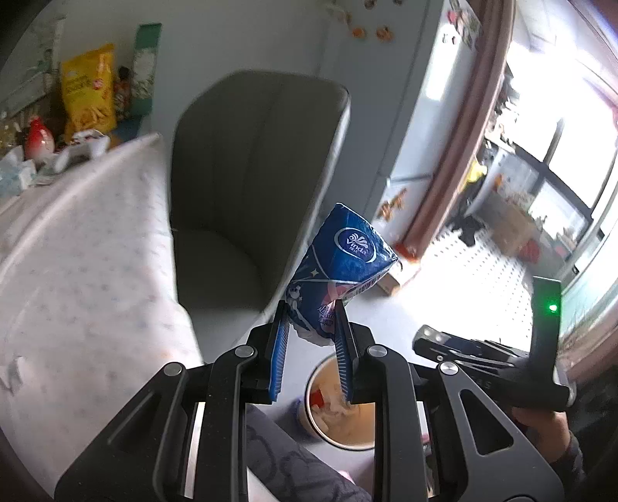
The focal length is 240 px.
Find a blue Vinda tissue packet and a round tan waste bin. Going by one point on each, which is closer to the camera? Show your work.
Blue Vinda tissue packet: at (340, 267), depth ≈ 11.5 cm
Round tan waste bin: at (340, 409), depth ≈ 55.7 cm
Compare the depths: 11.5 < 55.7
Answer: blue Vinda tissue packet
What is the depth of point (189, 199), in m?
0.60
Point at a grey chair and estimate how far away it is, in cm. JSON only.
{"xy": [247, 155], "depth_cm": 51.8}
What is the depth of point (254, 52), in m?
0.69
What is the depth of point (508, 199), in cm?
188.8
